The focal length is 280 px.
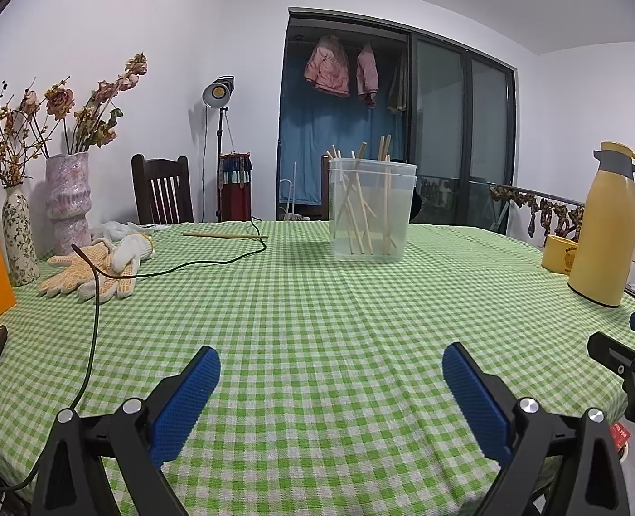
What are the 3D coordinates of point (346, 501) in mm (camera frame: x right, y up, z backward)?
(14, -127, -103)

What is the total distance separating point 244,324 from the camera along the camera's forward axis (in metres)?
0.279

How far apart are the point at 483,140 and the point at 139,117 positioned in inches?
109.85

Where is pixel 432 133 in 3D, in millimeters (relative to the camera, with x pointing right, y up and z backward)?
(1030, 1142, -2207)

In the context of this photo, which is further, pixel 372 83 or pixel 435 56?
pixel 372 83

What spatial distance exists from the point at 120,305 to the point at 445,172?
2651mm

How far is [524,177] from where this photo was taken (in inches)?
89.11

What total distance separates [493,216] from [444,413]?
2.969 m

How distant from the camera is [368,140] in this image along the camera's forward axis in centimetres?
321.2

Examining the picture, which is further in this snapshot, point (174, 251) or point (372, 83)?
point (372, 83)

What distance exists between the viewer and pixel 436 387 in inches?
7.48

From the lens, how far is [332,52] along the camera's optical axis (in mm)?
2304

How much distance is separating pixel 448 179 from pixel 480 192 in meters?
0.403

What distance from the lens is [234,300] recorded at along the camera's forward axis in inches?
12.96

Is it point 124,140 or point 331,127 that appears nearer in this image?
point 124,140

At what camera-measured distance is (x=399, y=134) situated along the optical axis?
3.111m

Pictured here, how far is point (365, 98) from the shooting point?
2.632 meters

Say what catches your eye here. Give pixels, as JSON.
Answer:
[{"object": "work gloves", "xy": [104, 256]}, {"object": "black cable", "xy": [165, 272]}, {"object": "clear plastic container", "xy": [371, 209]}]
